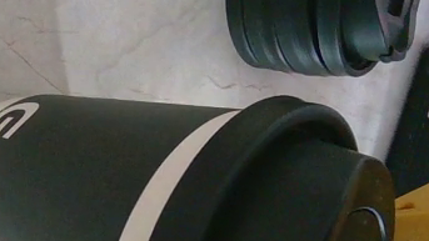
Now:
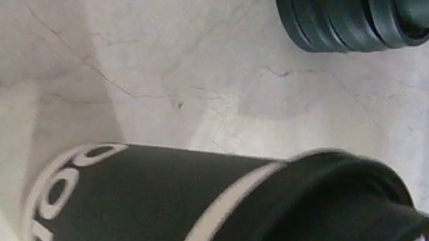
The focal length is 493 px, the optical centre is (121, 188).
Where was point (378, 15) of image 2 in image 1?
[324, 40]
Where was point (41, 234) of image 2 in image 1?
moved
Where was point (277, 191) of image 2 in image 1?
moved
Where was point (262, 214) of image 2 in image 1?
moved
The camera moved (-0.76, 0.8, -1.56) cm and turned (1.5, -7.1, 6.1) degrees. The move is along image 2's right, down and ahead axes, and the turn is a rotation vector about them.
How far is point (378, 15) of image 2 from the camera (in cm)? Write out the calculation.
Match in image 1: (324, 40)
Lens distortion: small
Without the rotation = (324, 40) rotated by (-1.5, 7.1, -6.1) degrees = (380, 21)
Parallax in y = 21 - 15 = 6 px, too small to triangulate
Depth ≈ 22.6 cm
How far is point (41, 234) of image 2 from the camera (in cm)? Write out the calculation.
Match in image 1: it moved, so can't triangulate
Depth ≈ 16.9 cm
